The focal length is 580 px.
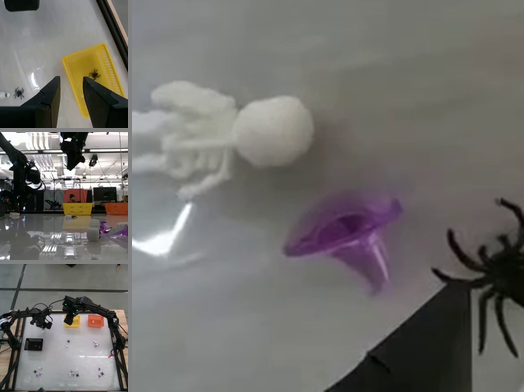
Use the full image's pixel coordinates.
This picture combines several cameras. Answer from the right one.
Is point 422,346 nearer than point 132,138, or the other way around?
point 422,346

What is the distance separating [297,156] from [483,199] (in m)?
0.038

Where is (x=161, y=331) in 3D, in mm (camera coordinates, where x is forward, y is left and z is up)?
(140, 35, -30)

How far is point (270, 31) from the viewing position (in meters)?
0.112

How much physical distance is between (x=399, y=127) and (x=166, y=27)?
0.149 feet

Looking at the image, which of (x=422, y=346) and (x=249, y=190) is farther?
(x=249, y=190)

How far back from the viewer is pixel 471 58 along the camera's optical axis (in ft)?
0.349

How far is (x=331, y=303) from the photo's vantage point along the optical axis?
129 millimetres

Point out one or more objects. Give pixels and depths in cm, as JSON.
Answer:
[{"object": "purple hat", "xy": [347, 230], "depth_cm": 12.0}, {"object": "skeleton", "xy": [204, 135], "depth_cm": 11.5}]

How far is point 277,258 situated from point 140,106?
0.129 ft

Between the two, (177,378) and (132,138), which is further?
(177,378)

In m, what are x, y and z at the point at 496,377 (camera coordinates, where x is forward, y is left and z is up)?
(0.128, -0.038, -0.042)

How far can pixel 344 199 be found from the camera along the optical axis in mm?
121

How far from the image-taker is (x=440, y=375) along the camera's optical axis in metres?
0.068

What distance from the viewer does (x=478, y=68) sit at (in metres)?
0.107

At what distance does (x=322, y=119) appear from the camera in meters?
0.116

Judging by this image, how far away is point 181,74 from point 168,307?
0.051 meters

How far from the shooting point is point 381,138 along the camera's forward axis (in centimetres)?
11.5
